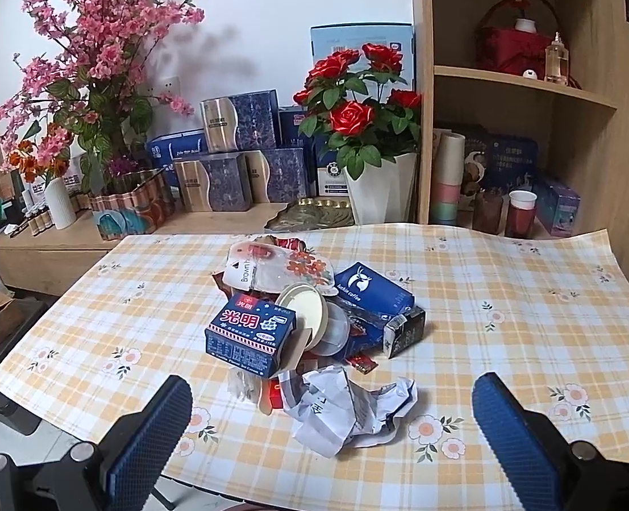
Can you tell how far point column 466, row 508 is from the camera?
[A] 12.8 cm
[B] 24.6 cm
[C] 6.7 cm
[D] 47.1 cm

[B]

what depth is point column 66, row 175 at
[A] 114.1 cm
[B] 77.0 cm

[A]

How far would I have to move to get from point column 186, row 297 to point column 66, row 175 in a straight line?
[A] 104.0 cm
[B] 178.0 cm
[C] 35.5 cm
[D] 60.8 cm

[A]

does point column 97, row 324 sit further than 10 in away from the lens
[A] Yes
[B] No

[A]

